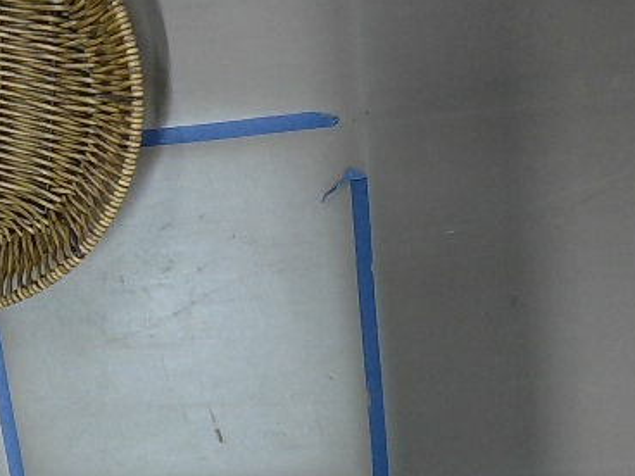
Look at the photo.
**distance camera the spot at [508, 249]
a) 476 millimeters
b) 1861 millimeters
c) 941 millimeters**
a) 476 millimeters

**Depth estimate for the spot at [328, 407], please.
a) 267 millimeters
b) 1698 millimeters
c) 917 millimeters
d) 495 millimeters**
d) 495 millimeters

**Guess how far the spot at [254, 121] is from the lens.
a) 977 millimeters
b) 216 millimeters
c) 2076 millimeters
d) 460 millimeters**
d) 460 millimeters

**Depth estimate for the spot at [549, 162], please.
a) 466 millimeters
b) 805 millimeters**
a) 466 millimeters

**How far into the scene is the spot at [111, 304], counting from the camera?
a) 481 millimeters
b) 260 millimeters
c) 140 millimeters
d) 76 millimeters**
a) 481 millimeters

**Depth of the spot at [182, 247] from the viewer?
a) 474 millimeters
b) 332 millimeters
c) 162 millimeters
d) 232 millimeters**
a) 474 millimeters

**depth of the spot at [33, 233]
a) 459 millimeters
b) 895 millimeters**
a) 459 millimeters

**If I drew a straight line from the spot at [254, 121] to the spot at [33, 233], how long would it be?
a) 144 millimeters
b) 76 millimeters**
a) 144 millimeters

